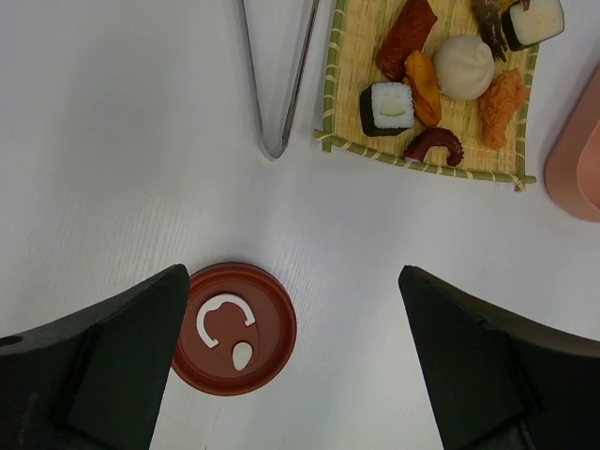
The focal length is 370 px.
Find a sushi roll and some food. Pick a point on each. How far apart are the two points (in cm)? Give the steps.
Sushi roll: pixel (386, 103), depth ≈ 31.3 cm
Food: pixel (407, 37), depth ≈ 32.2 cm
Offset across the image ≈ 6.6 cm
Depth offset = 32.2 − 31.3 = 0.9 cm
Straight-line distance = √(offset across the image² + depth offset²) = √(6.6² + 0.9²) = 6.7 cm
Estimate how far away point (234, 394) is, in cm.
31.4
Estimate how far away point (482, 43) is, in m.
0.316
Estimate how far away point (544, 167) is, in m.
0.383
